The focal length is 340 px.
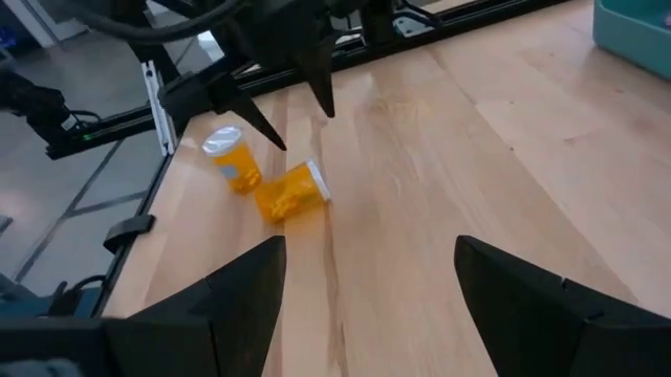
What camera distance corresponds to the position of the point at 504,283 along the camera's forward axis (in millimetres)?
79

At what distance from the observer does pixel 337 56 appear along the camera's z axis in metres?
0.567

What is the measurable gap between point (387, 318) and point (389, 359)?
2.8 centimetres

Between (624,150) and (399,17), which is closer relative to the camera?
(624,150)

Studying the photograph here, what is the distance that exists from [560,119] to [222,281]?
0.380 m

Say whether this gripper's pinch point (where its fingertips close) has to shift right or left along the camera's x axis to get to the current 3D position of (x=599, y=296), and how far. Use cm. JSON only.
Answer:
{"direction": "right", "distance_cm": 4.0}

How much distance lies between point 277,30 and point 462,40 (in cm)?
42.4

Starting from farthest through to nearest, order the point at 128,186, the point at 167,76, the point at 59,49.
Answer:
the point at 59,49 > the point at 128,186 > the point at 167,76

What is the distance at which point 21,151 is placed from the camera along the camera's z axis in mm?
3057

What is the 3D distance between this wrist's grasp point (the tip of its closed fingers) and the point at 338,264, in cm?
18.7

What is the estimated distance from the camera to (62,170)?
258.0 cm

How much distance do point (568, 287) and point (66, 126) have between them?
78.2 centimetres

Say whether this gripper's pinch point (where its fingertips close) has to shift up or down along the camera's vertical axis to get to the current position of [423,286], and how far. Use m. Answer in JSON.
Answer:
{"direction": "down", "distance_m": 0.054}

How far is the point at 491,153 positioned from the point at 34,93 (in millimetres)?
711

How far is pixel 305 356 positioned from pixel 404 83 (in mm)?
384

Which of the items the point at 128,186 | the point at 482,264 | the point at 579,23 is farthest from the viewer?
the point at 128,186

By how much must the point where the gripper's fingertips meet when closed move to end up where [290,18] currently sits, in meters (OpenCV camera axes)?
(-0.039, -0.125, 0.100)

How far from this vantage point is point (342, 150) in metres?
0.407

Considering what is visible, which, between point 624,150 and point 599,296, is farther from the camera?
point 624,150

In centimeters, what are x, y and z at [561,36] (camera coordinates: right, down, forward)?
(30.7, -21.1, 46.1)

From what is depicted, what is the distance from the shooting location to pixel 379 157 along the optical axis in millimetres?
379

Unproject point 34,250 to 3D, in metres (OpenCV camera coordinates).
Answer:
(-1.698, 0.342, 1.882)

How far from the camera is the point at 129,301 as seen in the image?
1.064 ft

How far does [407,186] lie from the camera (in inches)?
13.16

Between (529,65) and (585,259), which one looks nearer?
(585,259)

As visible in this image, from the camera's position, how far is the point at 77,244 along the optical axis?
1821 mm

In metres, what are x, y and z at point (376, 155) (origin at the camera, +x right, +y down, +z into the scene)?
(0.044, -0.039, 0.383)
